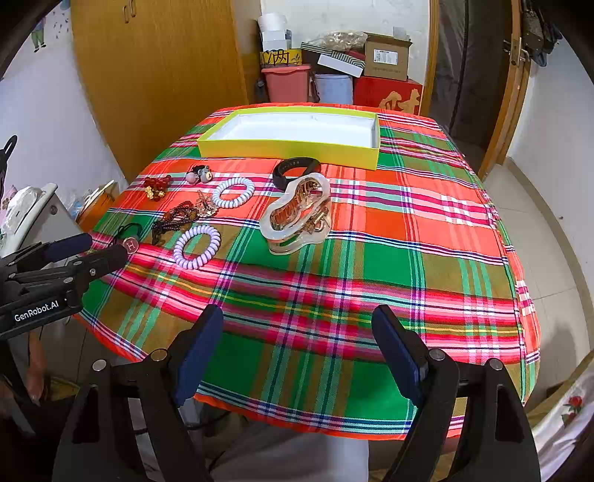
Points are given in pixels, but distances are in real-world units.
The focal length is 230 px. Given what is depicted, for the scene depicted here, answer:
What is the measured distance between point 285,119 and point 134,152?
3.136ft

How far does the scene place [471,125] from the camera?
127.0cm

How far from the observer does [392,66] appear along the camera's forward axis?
2.664 feet

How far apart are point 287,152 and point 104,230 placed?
30.1cm

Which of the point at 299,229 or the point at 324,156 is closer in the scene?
the point at 299,229

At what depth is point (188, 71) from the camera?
59.4 cm

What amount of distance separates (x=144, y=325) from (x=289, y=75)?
42.08 inches

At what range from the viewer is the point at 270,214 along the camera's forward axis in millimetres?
194

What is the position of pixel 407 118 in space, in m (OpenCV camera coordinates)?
(0.255, -0.297, 0.410)

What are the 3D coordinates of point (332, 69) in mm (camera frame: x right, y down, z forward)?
(174, -850, 825)

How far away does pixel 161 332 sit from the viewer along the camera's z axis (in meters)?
0.162

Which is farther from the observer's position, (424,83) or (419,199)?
(424,83)

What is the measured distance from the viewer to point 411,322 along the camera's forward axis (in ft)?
0.521

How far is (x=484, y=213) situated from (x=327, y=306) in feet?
0.807

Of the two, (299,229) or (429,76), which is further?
(429,76)

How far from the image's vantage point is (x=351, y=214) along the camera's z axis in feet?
0.762

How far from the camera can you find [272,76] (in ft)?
2.675
